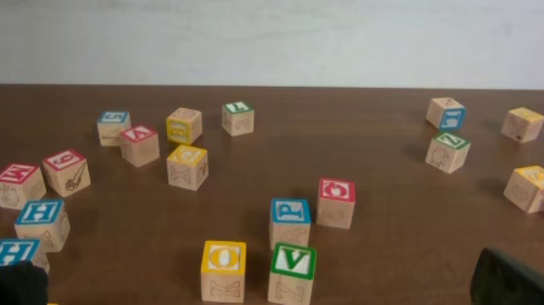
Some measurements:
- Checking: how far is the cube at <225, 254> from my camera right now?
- 28.9cm.
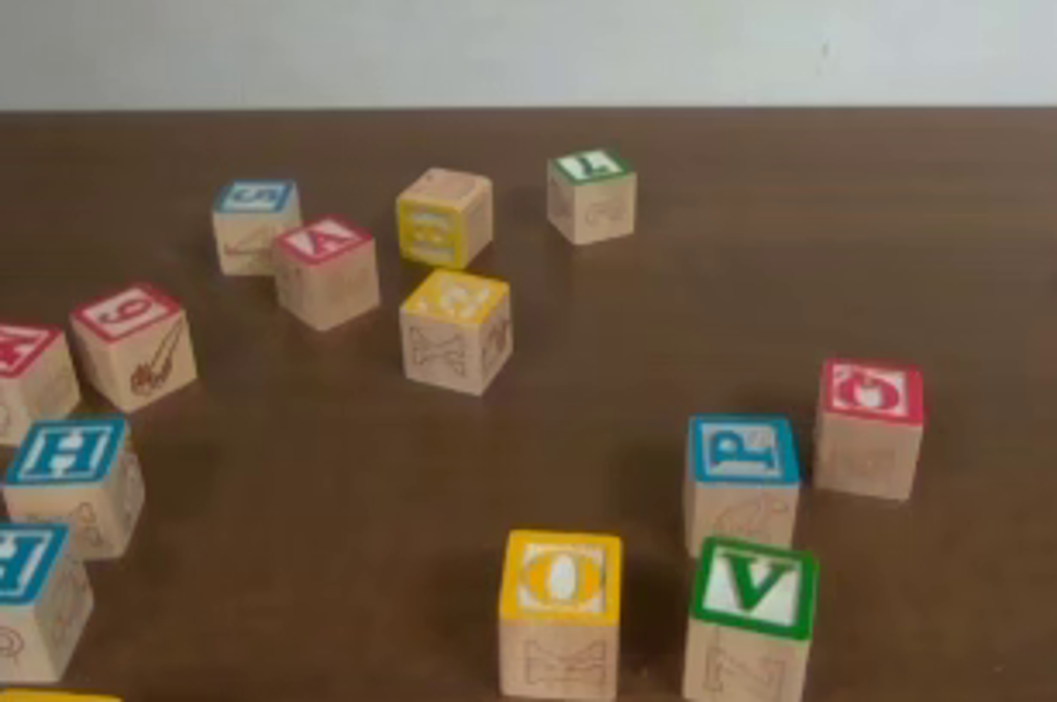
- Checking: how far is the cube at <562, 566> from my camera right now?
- 28.8cm.
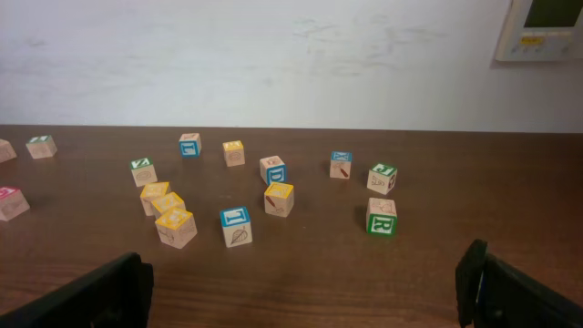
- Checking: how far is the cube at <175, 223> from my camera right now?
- 32.6cm.
